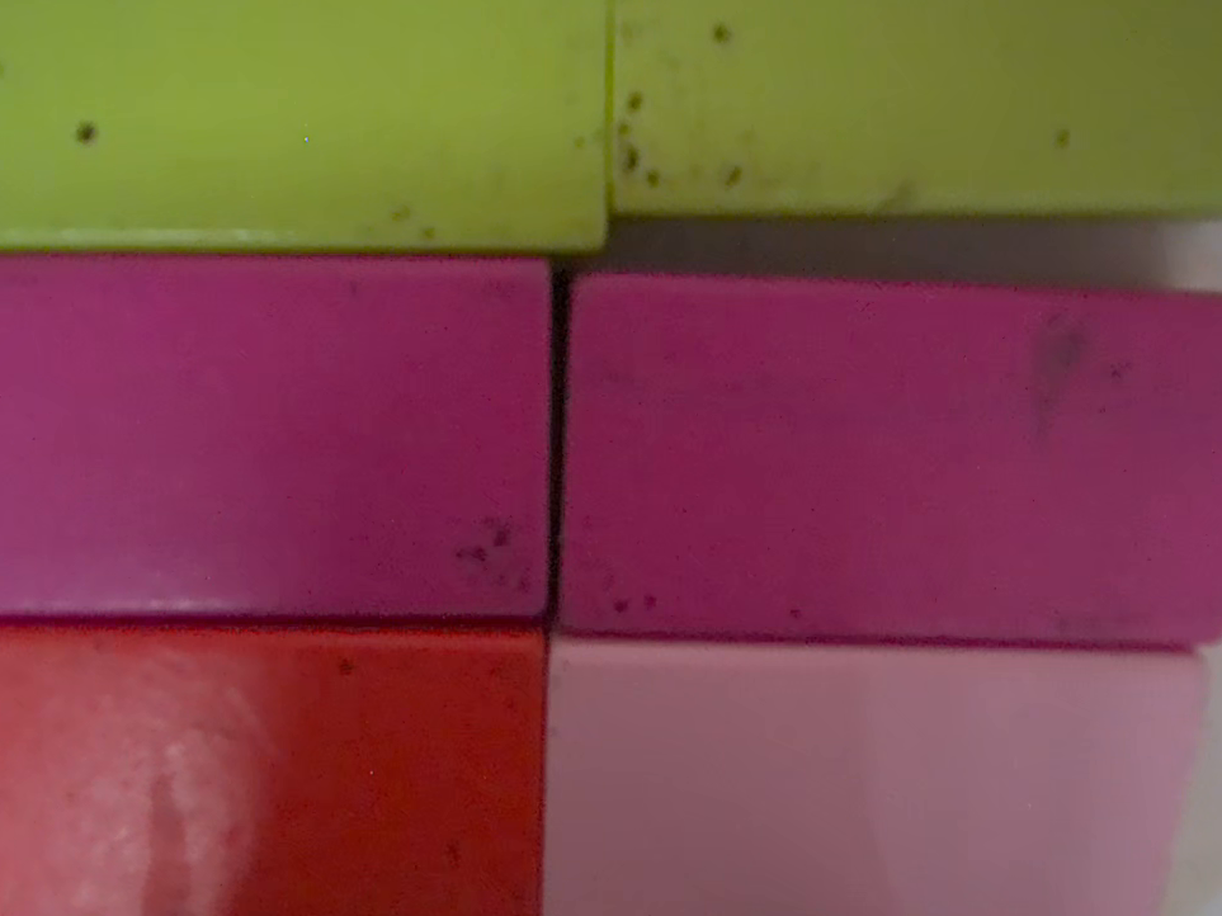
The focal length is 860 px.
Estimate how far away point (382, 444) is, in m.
0.070
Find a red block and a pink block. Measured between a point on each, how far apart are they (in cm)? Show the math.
Red block: pixel (201, 779), depth ≈ 7.7 cm
Pink block: pixel (859, 791), depth ≈ 7.9 cm
Gap across the image ≈ 6.0 cm
Depth gap = 7.9 − 7.7 = 0.2 cm
Total distance = √(gap across the image² + depth gap²) = √(6.0² + 0.2²) = 6.0 cm
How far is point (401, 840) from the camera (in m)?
0.079
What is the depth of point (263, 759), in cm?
7.7
